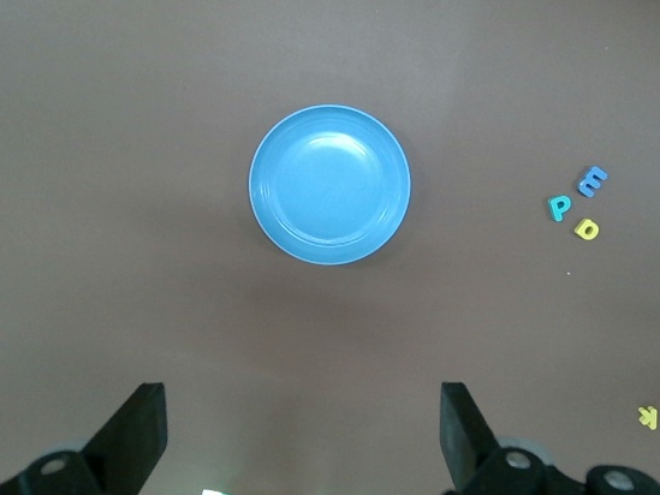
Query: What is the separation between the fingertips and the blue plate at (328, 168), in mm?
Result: approximately 438 millimetres
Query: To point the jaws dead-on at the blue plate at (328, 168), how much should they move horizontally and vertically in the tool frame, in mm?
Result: right 3 millimetres, up 85 millimetres
